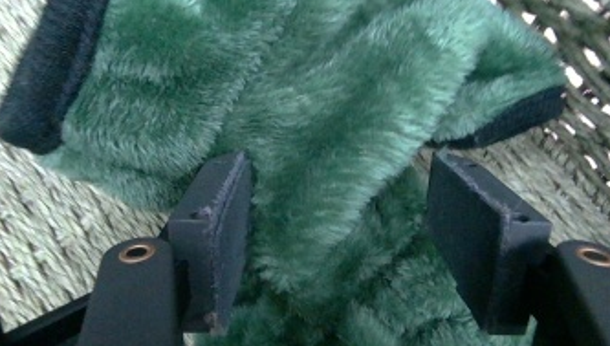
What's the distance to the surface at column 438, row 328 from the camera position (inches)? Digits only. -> 4.3
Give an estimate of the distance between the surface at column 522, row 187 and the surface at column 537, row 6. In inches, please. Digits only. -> 2.7
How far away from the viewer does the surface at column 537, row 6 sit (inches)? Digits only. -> 4.7
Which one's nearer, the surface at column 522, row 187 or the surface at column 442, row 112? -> surface at column 442, row 112
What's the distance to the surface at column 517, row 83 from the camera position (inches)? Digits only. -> 4.7
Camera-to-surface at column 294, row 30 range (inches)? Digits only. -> 4.6
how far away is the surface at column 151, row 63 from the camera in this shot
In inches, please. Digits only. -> 4.5
